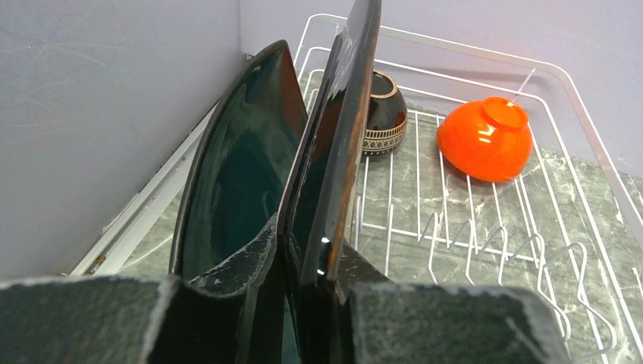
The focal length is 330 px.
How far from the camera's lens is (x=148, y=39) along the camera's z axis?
1.059 ft

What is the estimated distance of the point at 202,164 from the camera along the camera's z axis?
132mm

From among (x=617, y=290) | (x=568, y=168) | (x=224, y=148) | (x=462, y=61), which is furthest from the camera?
(x=568, y=168)

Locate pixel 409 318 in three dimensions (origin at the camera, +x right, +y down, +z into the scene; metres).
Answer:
(0.009, 0.013, 0.032)

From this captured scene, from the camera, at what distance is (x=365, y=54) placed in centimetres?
12.3

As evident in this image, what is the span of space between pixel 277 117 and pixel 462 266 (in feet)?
0.840

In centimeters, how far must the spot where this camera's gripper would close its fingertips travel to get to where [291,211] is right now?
2.5

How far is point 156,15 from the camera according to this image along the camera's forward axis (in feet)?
1.058

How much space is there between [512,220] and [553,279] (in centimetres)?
7.3

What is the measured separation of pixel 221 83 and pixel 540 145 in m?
0.474

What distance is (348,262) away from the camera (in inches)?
3.61

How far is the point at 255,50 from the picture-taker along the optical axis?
0.512 m

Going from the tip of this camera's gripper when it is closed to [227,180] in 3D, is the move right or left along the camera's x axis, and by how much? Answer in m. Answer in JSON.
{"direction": "left", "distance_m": 0.037}

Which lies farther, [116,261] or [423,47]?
[423,47]

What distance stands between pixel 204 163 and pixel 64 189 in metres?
0.236

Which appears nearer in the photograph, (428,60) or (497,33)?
(497,33)

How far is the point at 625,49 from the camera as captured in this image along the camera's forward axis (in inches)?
14.10

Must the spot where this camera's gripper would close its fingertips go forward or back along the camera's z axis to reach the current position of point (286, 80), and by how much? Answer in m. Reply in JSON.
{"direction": "forward", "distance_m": 0.050}

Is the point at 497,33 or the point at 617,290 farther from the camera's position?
the point at 497,33

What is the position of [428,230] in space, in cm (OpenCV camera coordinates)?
(11.7, 5.0, 35.6)

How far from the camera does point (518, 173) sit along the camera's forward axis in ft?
1.241

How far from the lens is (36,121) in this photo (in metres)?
0.244

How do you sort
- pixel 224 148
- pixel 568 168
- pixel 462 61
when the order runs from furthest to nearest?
pixel 568 168
pixel 462 61
pixel 224 148

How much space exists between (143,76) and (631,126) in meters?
0.584

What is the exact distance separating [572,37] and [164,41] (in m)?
0.452

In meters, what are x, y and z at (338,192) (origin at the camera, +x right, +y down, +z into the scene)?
(0.005, 0.002, 0.098)

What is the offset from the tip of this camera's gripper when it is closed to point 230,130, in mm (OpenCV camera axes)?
(-36, -43, 4)
